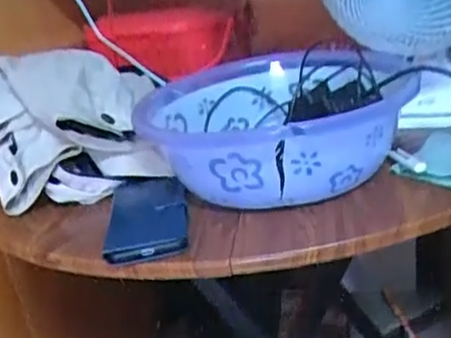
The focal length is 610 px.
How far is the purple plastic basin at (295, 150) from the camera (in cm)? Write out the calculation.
Edges: (132, 124), (418, 92)
Physical size ≈ 31.8 cm
Size in the image = √((418 − 132)² + (124 − 92)²) = 288 px
Depth = focal length × physical size ÷ size in the image = 610 × 31.8 ÷ 288 = 67.4 cm
